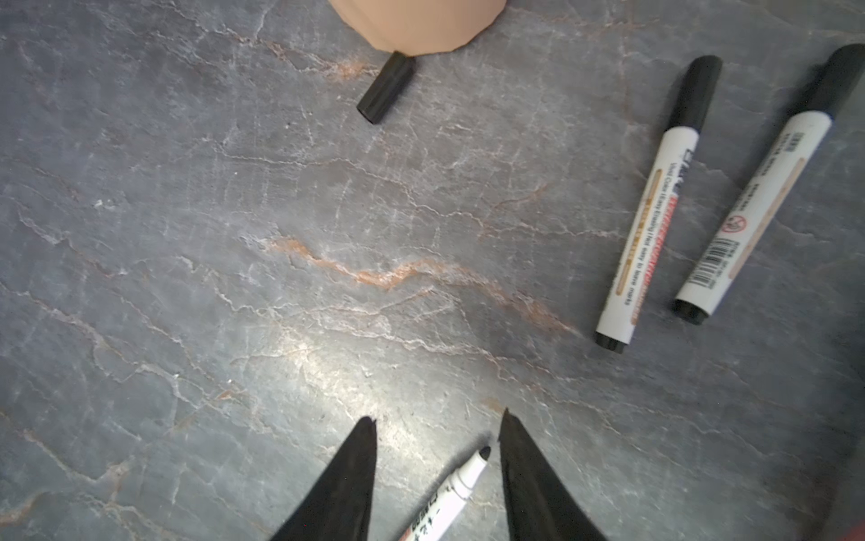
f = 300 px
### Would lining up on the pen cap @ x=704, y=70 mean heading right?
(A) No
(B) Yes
B

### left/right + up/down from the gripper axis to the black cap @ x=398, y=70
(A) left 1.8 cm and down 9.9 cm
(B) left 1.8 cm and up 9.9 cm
B

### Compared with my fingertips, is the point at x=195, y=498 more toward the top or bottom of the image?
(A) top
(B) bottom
B

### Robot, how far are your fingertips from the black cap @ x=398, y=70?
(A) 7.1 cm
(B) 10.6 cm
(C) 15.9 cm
C

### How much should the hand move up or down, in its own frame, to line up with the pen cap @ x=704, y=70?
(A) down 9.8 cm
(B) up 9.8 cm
B

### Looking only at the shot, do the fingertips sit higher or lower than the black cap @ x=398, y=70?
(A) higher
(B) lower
B

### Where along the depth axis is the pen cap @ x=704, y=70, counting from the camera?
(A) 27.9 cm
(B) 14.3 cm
B

